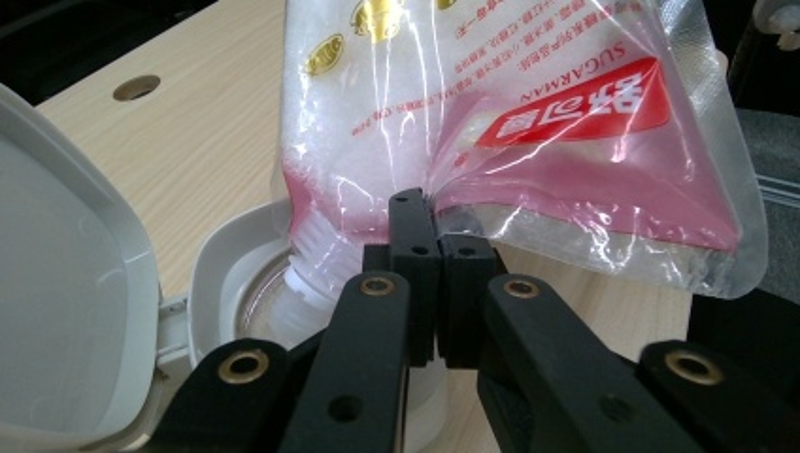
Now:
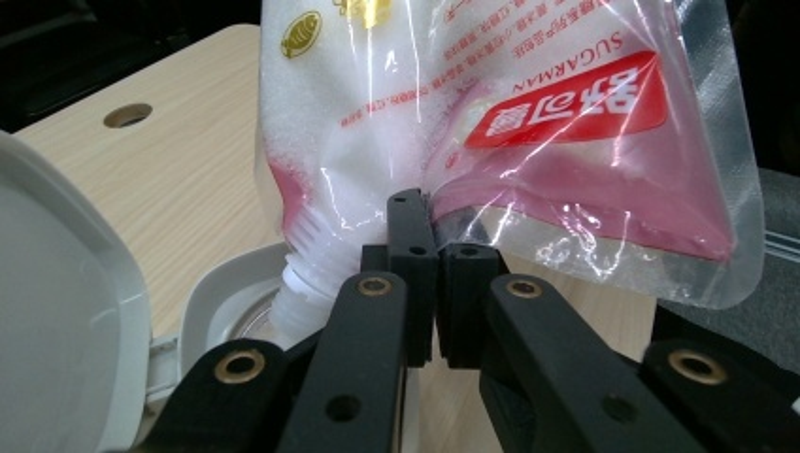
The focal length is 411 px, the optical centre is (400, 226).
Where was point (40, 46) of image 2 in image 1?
[51, 28]
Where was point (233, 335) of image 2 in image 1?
[246, 298]
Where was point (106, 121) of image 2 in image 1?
[115, 95]
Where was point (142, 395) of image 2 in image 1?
[152, 357]
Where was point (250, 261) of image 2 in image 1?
[260, 218]
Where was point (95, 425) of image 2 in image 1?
[104, 388]
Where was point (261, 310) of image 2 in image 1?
[275, 271]
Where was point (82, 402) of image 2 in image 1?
[88, 365]
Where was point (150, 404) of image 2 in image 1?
[160, 367]
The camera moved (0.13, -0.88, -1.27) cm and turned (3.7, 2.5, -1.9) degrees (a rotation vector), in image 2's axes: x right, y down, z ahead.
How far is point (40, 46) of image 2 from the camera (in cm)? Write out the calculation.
Match in image 1: (51, 28)
Lens distortion: small
Without the rotation = (51, 28) rotated by (-3.7, -2.5, 1.9) degrees = (37, 41)
Shift in y = 41 - 46 = -5 px, too small to triangulate
Estimated depth: about 110.5 cm
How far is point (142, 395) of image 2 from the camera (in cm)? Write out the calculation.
Match in image 1: (152, 357)
Lens distortion: small
Without the rotation = (152, 357) rotated by (-3.7, -2.5, 1.9) degrees = (116, 382)
Shift in x = 116 - 142 = -26 px
Pixels from centre = 116 - 400 = -284 px
Depth = (focal length * move right - pixels from centre * move ahead) / shift = (411 * 0.13 - (-284) * (-1.27)) / (-26) = (53.43 - 360.68) / (-26) = -307.25 / (-26) = 11.8 cm
